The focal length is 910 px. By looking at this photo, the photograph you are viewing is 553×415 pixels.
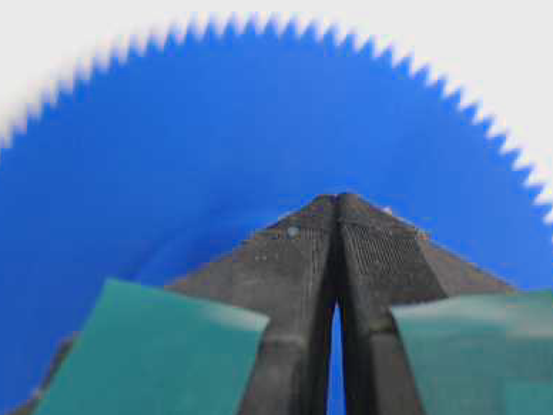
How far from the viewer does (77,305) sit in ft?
0.607

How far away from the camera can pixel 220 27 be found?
0.189 meters

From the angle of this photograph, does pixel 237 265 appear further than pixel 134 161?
No

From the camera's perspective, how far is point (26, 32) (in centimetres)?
19.4

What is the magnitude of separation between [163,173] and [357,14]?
0.053 m

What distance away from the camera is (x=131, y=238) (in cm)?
18.6

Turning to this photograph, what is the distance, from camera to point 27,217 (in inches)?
7.34

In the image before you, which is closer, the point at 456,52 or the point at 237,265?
the point at 237,265

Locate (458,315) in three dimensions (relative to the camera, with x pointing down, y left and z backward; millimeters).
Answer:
(10, -17, -85)

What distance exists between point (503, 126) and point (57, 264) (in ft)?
0.317

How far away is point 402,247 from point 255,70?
3.32 inches

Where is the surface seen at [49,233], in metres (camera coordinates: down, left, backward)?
(0.005, 0.046, -0.186)

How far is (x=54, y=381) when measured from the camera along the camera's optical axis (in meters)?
0.074

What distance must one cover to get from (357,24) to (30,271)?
0.278 feet

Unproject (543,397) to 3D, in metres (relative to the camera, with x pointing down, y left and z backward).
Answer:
(0.015, -0.021, -0.072)

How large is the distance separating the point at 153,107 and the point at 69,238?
0.032m

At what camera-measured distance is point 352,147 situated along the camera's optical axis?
0.608ft

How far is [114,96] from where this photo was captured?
0.616 ft

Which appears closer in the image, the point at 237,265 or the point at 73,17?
the point at 237,265

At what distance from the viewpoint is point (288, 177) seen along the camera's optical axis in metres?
0.185

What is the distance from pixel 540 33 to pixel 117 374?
5.69 inches
